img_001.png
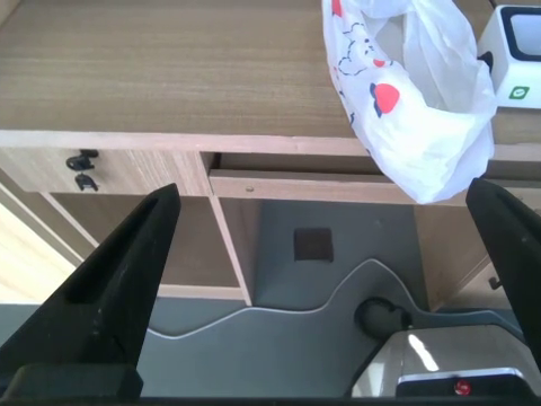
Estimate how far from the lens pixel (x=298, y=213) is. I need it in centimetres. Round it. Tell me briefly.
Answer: I'd say 117 cm.
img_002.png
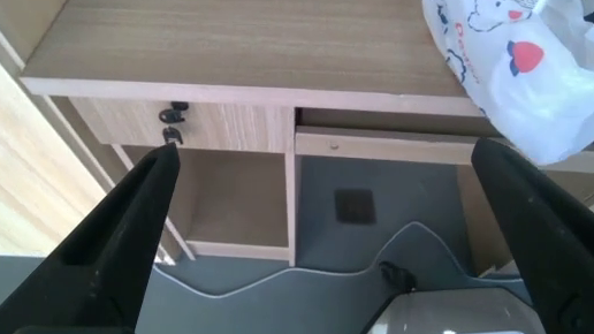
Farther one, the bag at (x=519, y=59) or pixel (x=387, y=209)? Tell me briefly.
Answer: Pixel (x=387, y=209) is the farther one.
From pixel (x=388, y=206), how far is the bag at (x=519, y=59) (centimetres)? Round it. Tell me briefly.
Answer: I'd say 82 cm.
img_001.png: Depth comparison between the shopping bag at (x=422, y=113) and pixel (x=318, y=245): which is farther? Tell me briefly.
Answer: pixel (x=318, y=245)
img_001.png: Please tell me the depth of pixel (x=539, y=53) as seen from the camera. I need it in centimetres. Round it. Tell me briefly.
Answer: 40 cm from the camera.
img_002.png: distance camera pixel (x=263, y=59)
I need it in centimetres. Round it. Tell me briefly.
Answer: About 45 cm.
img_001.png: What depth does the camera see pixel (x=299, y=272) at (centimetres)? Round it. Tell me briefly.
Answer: About 106 cm.
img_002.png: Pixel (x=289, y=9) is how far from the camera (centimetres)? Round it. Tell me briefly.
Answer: Around 50 cm.
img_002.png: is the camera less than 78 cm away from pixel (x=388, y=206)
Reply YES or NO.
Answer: NO
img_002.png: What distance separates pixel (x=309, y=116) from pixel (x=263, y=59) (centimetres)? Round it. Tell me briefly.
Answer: Approximately 11 cm.
